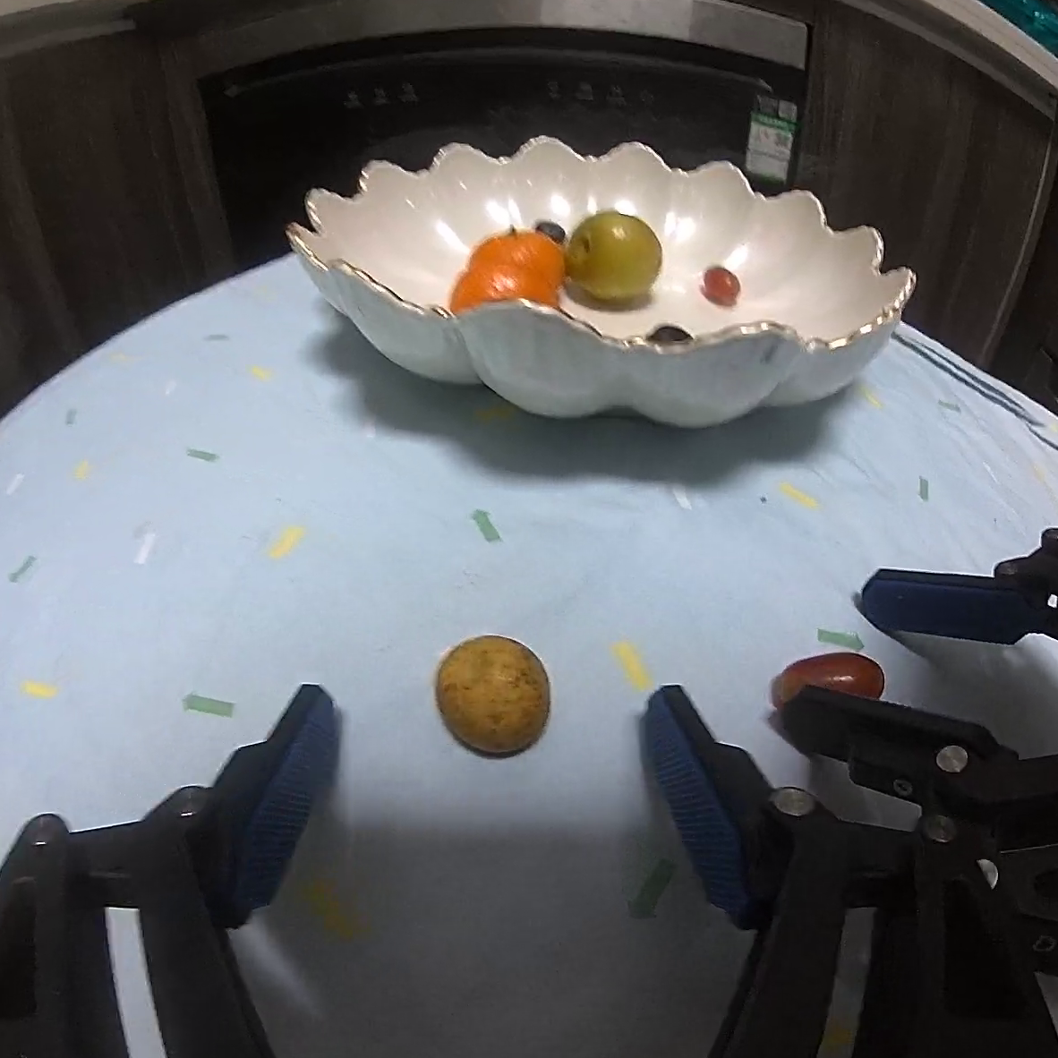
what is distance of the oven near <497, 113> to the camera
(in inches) It's about 14.9 inches away.
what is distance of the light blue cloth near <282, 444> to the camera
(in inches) It's about 7.8 inches away.
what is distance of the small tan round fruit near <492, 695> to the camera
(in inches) It's about 4.5 inches away.
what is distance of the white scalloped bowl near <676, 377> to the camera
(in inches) It's about 5.5 inches away.
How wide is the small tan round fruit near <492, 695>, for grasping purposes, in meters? Maybe 0.026 meters.
